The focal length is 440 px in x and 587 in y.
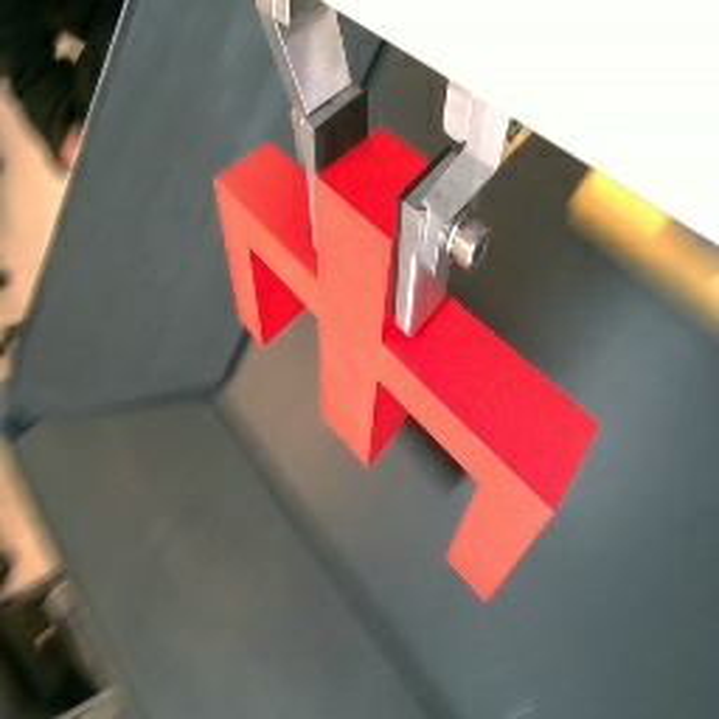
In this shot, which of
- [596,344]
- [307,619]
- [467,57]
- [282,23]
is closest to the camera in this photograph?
[467,57]

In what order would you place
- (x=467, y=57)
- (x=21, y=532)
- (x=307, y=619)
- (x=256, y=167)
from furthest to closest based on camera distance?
(x=21, y=532) → (x=307, y=619) → (x=256, y=167) → (x=467, y=57)

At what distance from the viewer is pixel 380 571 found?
44.7cm

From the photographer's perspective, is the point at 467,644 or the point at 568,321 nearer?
the point at 568,321

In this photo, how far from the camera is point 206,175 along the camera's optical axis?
448 mm

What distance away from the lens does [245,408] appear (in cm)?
52.3

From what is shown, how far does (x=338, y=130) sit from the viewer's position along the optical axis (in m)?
0.13

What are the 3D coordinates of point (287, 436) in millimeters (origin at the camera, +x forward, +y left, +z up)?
(497, 72, -66)

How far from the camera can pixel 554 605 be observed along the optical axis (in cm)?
37.6

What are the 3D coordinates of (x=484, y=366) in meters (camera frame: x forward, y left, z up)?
(0.143, -0.043, -0.002)

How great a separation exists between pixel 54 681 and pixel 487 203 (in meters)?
2.25

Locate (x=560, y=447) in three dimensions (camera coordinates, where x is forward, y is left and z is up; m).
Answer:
(0.130, -0.062, -0.020)

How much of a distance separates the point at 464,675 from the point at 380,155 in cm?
39.7

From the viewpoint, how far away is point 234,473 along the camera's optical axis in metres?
0.50

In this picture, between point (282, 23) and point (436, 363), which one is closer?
point (282, 23)

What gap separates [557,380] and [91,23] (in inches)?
33.98

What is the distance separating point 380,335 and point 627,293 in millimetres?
300

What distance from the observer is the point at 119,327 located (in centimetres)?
47.2

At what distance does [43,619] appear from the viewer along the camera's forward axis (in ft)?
6.11

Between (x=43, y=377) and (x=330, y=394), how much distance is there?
16.22 inches

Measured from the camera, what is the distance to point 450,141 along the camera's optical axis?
411 millimetres

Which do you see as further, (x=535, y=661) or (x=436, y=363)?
(x=535, y=661)

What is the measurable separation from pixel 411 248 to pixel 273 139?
1.230ft
